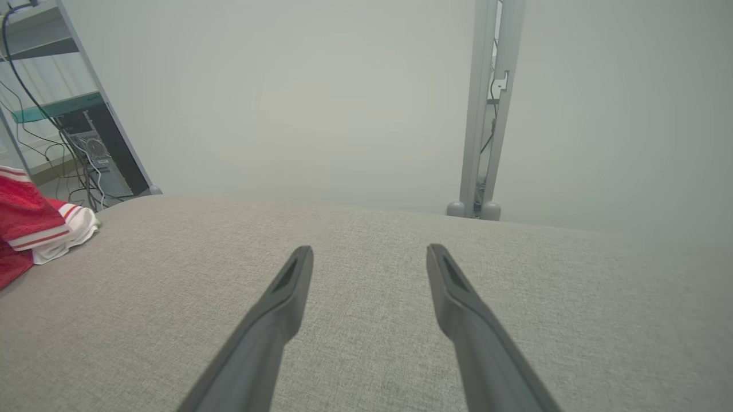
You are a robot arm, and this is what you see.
Looking through the camera, the point at column 101, row 221 is about 44.8 cm away.
The point at column 657, row 360 and the point at column 558, row 293 differ in depth, and the closer of them is the point at column 657, row 360.
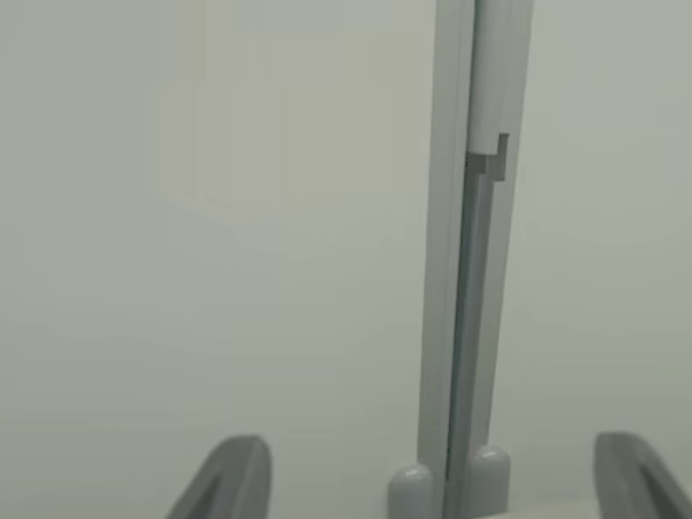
Looking through the camera, the point at column 652, row 240 is about 67.7 cm away.
The point at column 103, row 77 and the point at column 398, row 449 differ in depth, and the closer of them is the point at column 103, row 77.
